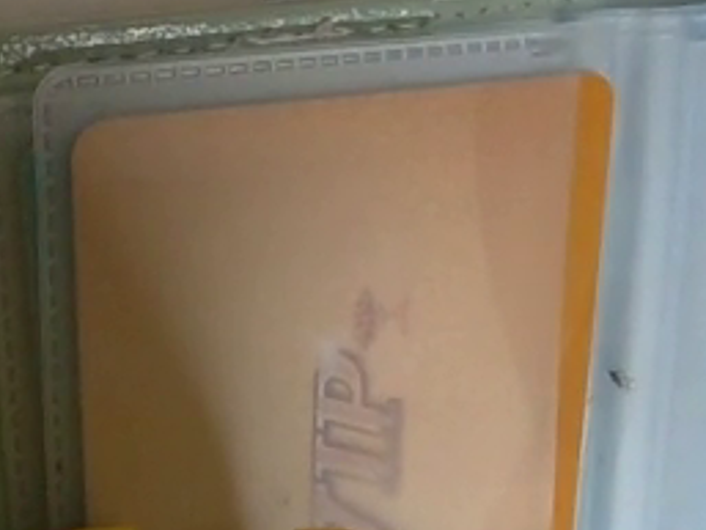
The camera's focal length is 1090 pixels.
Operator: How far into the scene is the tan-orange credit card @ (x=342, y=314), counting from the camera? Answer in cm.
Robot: 10.1 cm
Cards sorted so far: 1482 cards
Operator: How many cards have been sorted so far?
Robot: So far, 1482 cards have been sorted.
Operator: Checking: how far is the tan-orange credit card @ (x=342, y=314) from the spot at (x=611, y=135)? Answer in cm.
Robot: 3.4 cm
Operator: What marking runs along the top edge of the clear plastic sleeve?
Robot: A row of small dashes
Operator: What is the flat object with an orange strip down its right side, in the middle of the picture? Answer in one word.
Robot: Card
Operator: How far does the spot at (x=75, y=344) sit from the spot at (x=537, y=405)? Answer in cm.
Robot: 5.2 cm
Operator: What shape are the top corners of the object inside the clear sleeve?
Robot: They are rounded.
